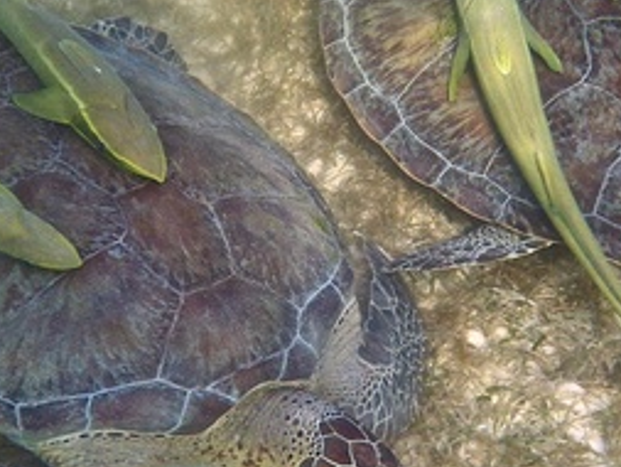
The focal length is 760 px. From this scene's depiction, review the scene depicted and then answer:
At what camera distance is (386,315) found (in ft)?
9.88

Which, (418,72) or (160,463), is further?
(418,72)

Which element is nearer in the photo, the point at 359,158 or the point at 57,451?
the point at 57,451

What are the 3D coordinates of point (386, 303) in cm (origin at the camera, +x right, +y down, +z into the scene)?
(31, 27, 304)

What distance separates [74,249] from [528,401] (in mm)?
1707

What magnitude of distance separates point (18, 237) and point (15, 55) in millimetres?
894

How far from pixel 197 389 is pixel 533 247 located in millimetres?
1436

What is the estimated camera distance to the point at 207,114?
3087mm

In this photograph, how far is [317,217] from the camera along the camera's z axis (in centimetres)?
297

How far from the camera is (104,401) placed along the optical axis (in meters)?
2.53

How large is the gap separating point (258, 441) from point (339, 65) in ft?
5.51

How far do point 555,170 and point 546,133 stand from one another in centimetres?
15

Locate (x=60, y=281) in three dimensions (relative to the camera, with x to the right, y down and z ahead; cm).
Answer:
(-82, 15, 258)

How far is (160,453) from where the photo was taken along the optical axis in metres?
2.71

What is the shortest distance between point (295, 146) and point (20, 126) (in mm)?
1279

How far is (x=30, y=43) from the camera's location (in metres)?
2.67

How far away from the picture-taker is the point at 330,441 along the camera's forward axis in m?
2.55

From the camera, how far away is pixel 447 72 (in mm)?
3210

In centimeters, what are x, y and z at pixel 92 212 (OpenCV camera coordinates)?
(-73, -8, 260)

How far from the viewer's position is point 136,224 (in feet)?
8.53

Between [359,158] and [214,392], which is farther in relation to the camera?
[359,158]
